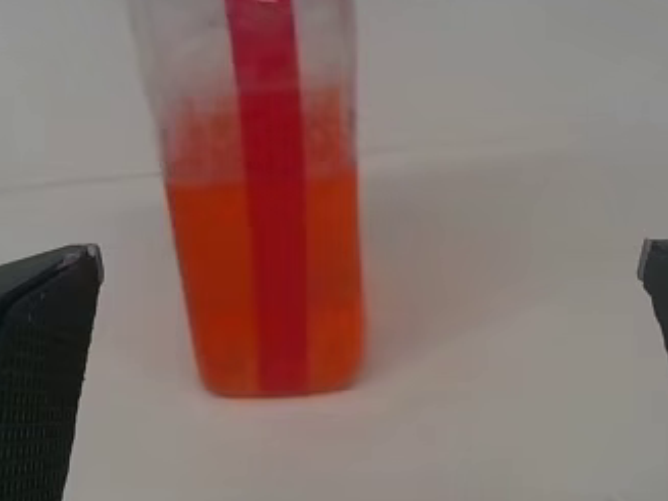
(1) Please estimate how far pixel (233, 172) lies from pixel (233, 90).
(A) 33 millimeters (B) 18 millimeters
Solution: (B)
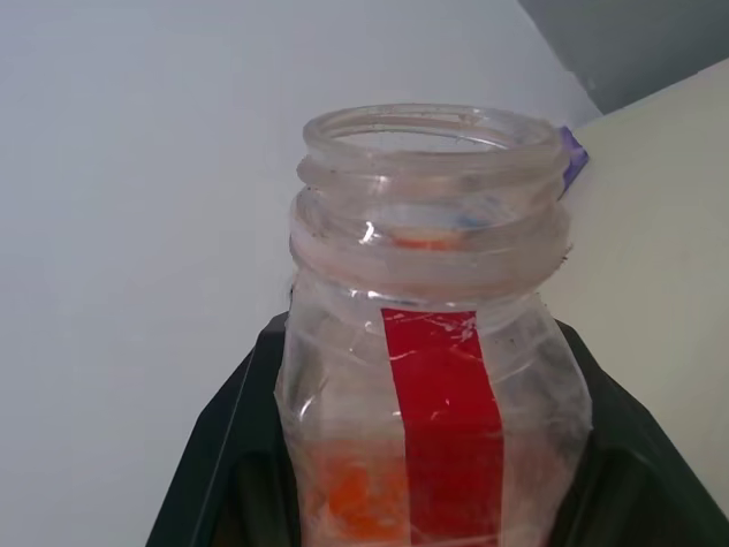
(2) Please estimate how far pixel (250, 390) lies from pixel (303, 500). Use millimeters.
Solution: 17 millimeters
